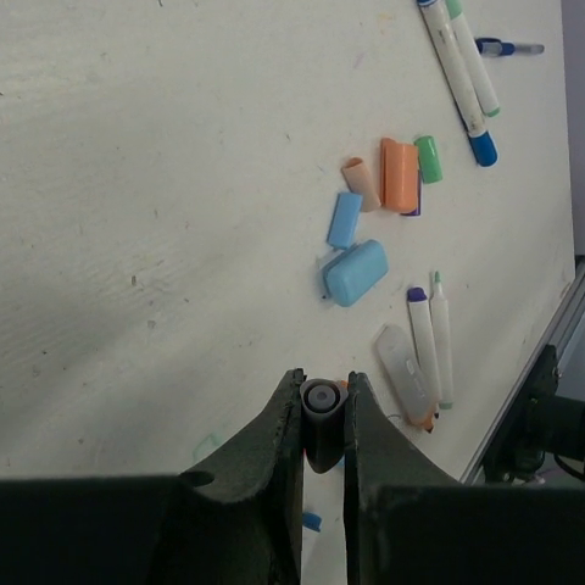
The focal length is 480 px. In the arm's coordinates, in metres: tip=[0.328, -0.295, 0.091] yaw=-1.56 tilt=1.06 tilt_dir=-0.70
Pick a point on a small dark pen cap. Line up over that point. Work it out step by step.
Small dark pen cap: at (321, 406)
Where the gripper would land: (189, 338)
Offset right in the picture ≈ -0.026 m (as if seen from straight overhead; perspective puts the point's pixel right of the landing spot)
Offset up in the picture ≈ 0.002 m
Picture right, in the arm's axes = (cos(yaw), sin(yaw)) = (cos(-1.56), sin(-1.56)) = (0.011, -1.000)
Picture up, in the arm's axes = (-sin(yaw), cos(yaw)) = (1.000, 0.011)
Move = offset right × picture right + offset up × picture up = -0.026 × (0.011, -1.000) + 0.002 × (1.000, 0.011) = (0.002, 0.026) m
Goal = tip + move = (0.328, -0.295) + (0.002, 0.026) = (0.330, -0.269) m
Length of the move = √(0.002² + 0.026²) = 0.026 m
Already lined up (within 0.02 m)? 0.026 ≥ 0.02, so no
